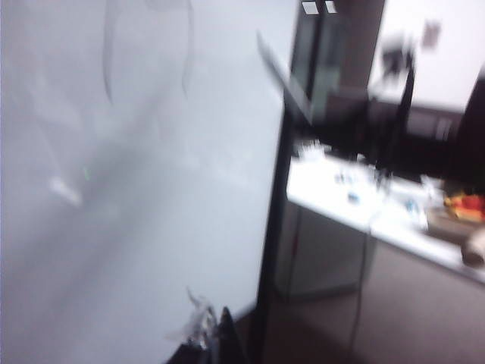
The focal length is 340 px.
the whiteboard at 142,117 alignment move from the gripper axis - 4.7 inches to the left, 2.0 inches down
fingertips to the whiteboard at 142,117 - 13.8 inches
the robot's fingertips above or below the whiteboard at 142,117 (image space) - below
